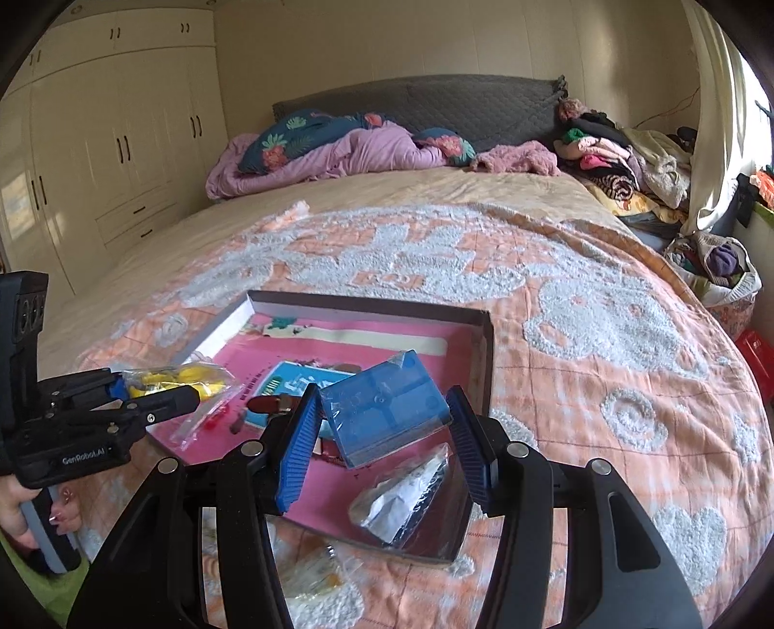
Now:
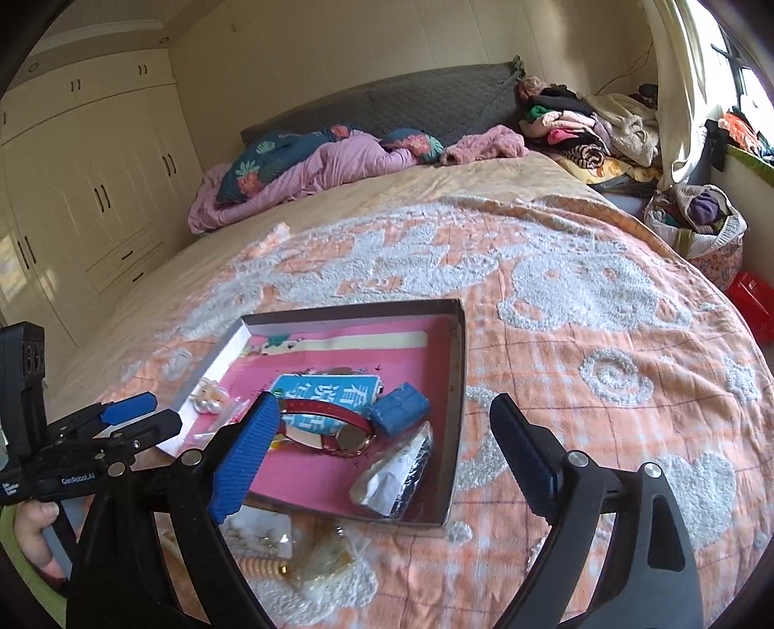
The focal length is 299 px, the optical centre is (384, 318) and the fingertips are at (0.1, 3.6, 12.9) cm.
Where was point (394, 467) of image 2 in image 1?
[403, 490]
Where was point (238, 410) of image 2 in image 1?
[230, 393]
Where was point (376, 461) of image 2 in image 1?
[383, 480]
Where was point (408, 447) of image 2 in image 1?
[422, 469]
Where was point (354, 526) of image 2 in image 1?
[347, 547]
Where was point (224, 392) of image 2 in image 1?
[218, 370]
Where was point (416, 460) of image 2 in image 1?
[428, 485]
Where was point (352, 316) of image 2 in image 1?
[368, 309]
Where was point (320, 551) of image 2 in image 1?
[304, 567]
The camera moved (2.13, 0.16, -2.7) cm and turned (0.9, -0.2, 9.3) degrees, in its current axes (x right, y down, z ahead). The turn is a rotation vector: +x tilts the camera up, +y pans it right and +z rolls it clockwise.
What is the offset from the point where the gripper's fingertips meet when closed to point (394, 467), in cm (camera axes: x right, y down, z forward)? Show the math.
In image 1: (403, 490)
Lens distortion: too large to triangulate
Estimated depth: about 17.5 cm
Right of the camera: about 0.6 cm
Down from the camera: about 9.6 cm
From the fingertips = (right, down, depth) - fingertips = (0.6, 9.6, 17.5) - (0.1, 3.6, 12.9) = (0.5, 6.0, 4.6) cm
Between the fingers? no
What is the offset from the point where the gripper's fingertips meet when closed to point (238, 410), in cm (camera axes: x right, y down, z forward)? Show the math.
In image 1: (230, 393)
Lens distortion: noticeable, but triangulation still works here
With the camera's turn undone = (230, 393) rotated by (-0.9, 0.2, -9.3) degrees = (245, 422)
Disparity in y = 422 - 410 = 12 px
Pixels from centre = 422 - 318 = 104 px
Depth = (focal length * move down - pixels from centre * move ahead) / disparity = (299 * 0.16 - 104 * (-2.7)) / 12 = (47.84 - (-280.8)) / 12 = 328.64 / 12 = 27.4 cm
Right of the camera: about -15.3 cm
Down from the camera: about 9.6 cm
From the fingertips = (right, down, depth) - fingertips = (-15.3, 9.6, 27.4) - (0.1, 3.6, 12.9) = (-15.4, 6.0, 14.5) cm
Between the fingers? no
